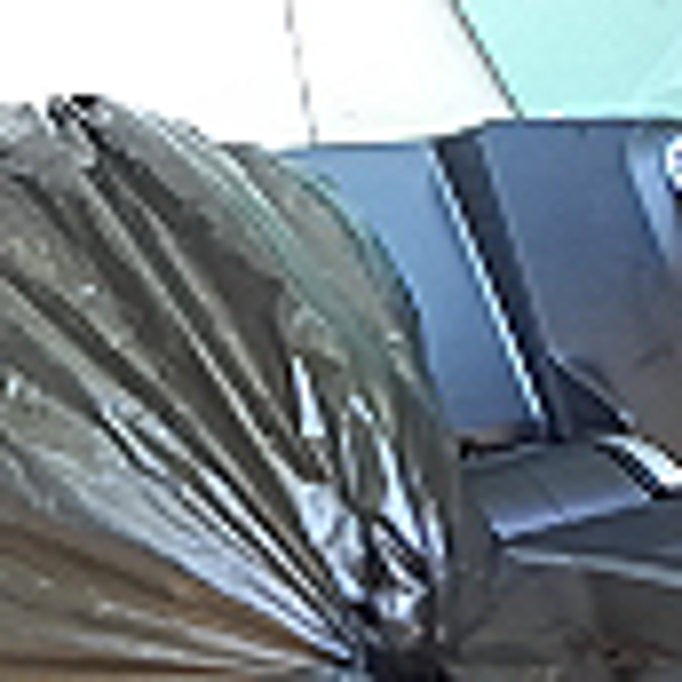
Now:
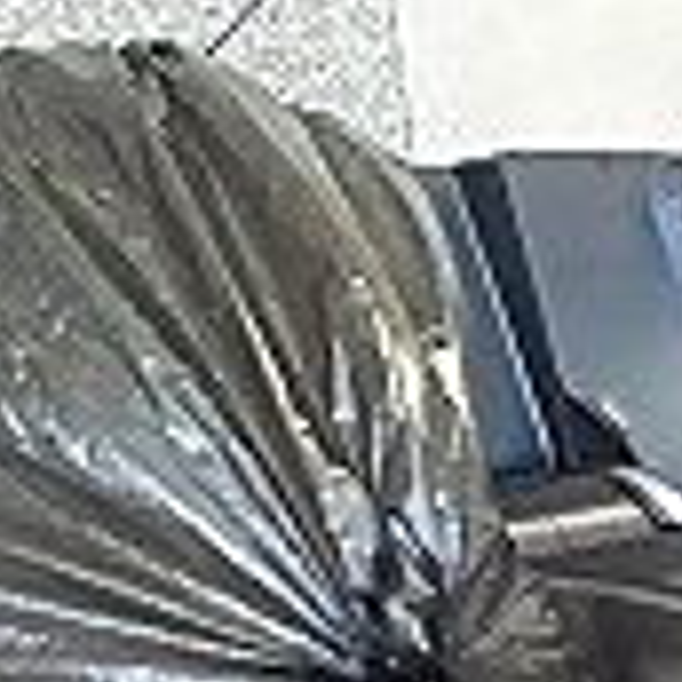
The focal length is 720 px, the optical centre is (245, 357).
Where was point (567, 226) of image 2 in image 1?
[547, 195]
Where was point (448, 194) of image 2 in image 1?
[431, 171]
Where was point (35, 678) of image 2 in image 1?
out of view
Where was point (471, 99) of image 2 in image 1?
[448, 65]
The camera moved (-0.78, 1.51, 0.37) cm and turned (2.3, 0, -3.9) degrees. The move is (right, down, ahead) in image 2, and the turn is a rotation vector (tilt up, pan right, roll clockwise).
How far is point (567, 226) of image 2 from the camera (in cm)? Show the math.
Same point in image 1: (547, 195)
Lens distortion: small
With the camera's turn undone = (547, 195) rotated by (-2.3, 0, 3.9) degrees = (554, 246)
Disparity in y = 246 − 226 = 20 px
Pixels from centre = 246 − 357 = -111 px
Depth = (focal length × move down − pixels from centre × move ahead) ÷ disparity = (720 × 1.51 − (-111) × 0.37) ÷ 20 = (1087.2 − (-41.07)) ÷ 20 = 1128.27 ÷ 20 = 56.4 cm
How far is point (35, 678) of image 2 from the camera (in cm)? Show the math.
Same point in image 1: out of view, so can't triangulate
Estimated depth ≈ 13.0 cm
